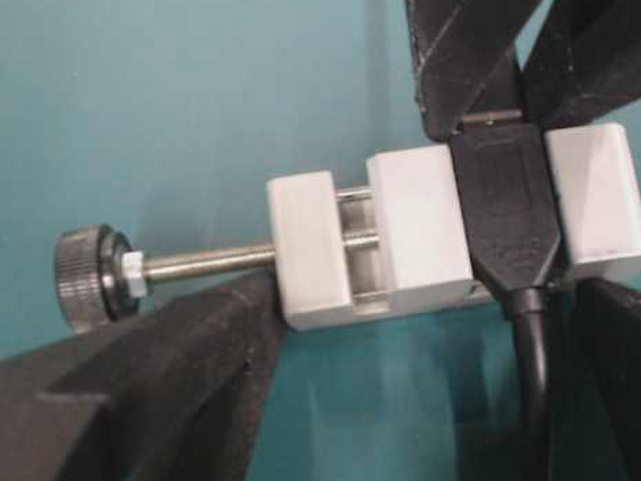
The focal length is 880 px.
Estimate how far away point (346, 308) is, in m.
0.16
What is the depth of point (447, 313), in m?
0.18
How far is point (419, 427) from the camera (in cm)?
16.6
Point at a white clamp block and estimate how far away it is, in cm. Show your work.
Pixel: (589, 157)
Endpoints: (589, 126), (612, 280)
Size in pixels = sqrt((612 - 589)**2 + (280 - 126)**2) = 156 px
Physical size ~ 2.9 cm
Depth = focal length * physical size / size in pixels = 880 * 2.9 / 156 = 16.4 cm
